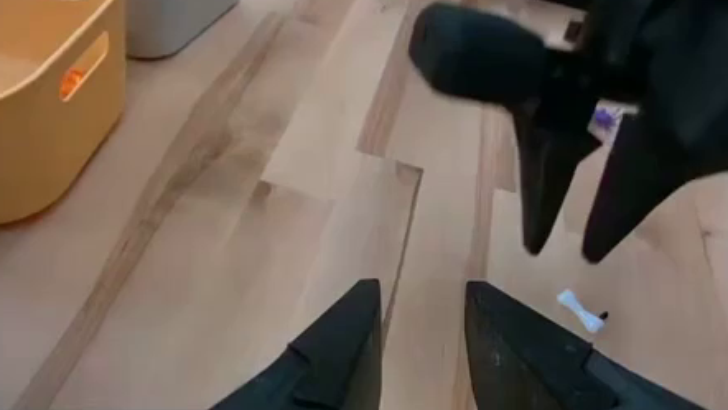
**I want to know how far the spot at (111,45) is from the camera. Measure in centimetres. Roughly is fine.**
Estimated at 27 cm.

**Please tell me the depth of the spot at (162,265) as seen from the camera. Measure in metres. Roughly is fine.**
Looks like 0.25 m.

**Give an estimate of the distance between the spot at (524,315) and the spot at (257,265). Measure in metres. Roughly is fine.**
Estimated: 0.19 m.

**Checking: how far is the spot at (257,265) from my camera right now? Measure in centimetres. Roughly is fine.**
26 cm from the camera.

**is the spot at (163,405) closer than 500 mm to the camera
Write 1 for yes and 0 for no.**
1

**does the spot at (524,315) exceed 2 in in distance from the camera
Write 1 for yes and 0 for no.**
1

